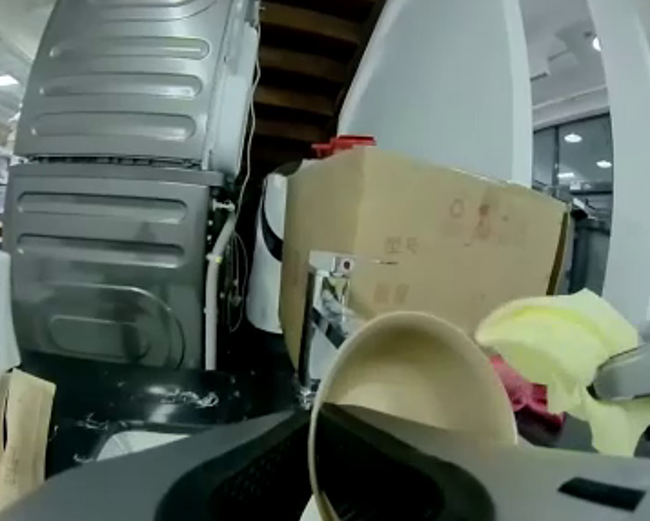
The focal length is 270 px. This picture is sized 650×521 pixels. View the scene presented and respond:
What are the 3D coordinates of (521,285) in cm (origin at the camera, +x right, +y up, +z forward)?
(39.8, -4.8, 49.0)

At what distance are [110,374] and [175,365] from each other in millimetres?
318

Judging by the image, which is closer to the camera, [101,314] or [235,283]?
[101,314]

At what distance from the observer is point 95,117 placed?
42.8cm

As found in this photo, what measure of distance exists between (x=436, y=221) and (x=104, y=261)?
24.75 inches

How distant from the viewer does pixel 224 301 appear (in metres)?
0.73

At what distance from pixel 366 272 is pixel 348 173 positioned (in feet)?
0.47

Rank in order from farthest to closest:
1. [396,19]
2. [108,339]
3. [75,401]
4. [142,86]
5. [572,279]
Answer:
[396,19] > [572,279] > [108,339] > [142,86] > [75,401]

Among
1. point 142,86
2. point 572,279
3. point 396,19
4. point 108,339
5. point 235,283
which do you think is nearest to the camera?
point 142,86

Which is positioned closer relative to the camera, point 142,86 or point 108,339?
point 142,86

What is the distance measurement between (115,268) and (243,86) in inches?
19.28

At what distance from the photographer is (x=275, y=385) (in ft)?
1.01

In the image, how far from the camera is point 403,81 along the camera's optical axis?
125.6 centimetres

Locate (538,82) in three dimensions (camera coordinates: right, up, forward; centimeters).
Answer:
(383.3, 321.2, 375.5)

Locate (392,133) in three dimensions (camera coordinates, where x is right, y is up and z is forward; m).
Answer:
(0.356, 0.669, 1.363)

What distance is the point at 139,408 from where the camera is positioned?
0.23m

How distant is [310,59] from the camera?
4.855ft

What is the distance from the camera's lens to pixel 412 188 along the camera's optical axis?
378 mm

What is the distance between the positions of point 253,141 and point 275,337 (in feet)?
4.81

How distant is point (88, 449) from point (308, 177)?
21.02 inches

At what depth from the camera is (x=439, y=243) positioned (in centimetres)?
41.0

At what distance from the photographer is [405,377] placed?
142mm

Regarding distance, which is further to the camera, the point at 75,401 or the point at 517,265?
the point at 517,265
